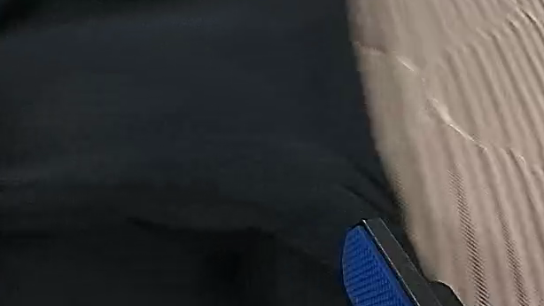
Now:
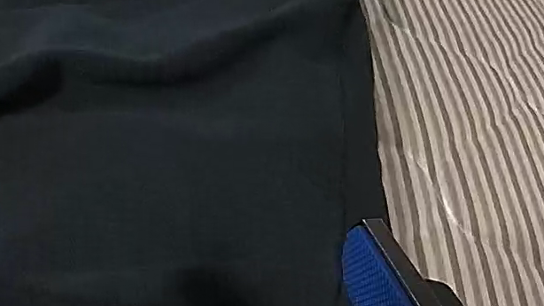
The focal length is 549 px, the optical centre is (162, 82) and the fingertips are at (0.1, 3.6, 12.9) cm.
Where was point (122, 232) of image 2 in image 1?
[106, 136]
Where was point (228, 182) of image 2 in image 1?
[209, 81]
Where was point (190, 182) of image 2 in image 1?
[172, 83]
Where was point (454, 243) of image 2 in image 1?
[450, 143]
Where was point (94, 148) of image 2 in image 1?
[78, 60]
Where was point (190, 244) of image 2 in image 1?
[176, 142]
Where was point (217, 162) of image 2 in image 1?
[198, 63]
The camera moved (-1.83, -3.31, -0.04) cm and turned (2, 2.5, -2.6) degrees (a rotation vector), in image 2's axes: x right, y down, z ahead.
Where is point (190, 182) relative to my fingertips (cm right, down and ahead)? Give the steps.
Same point in image 1: (172, 83)
Lens distortion: small
Corrected for the turn = (172, 83) rotated by (-2, -2.5, 2.6) degrees = (148, 102)
Disparity in y = 102 - 182 = -80 px
Pixels from centre = 102 - 82 = 20 px
Depth = (focal length * move down - pixels from centre * move ahead) / disparity = (549 * (-3.31) - 20 * (-0.04)) / (-80) = (-1817.19 - (-0.8)) / (-80) = -1816.39 / (-80) = 22.7 cm
Right of the camera = (x - centre x) * depth / focal length = (190 - 162) * 22.7 / 549 = 1.2 cm
Down from the camera = (y - centre y) * depth / focal length = (182 - 82) * 22.7 / 549 = 4.1 cm
Offset = (right, down, depth) - fingertips = (1.2, 4.1, 22.7) - (0.1, 3.6, 12.9) = (1.1, 0.5, 9.8) cm
Would closing now pinch that exact spot? no
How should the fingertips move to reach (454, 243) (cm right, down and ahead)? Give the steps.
Same point in image 1: (450, 143)
Lens distortion: too large to triangulate
Depth: about 20.8 cm
Right of the camera: about 12.8 cm
Down from the camera: about 7.0 cm
Offset = (right, down, depth) - fingertips = (12.8, 7.0, 20.8) - (0.1, 3.6, 12.9) = (12.7, 3.4, 7.9) cm
Would closing now pinch that exact spot? no
